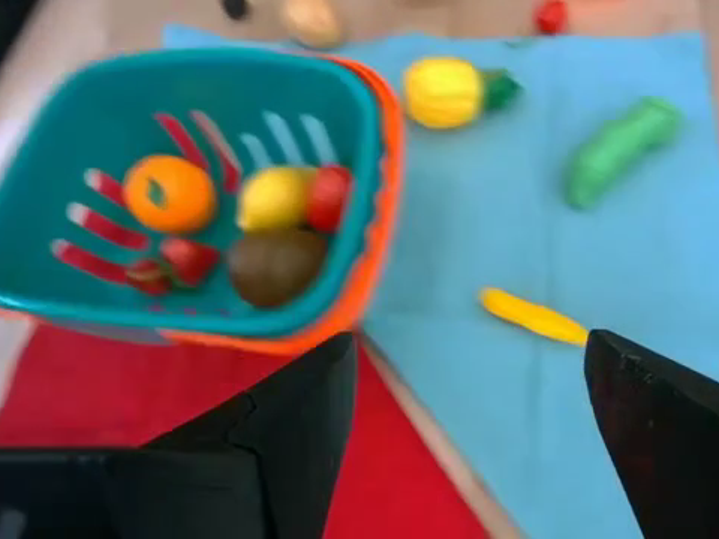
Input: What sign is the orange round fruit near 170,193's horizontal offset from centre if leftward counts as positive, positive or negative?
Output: positive
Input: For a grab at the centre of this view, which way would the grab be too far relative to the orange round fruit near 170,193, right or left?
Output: right
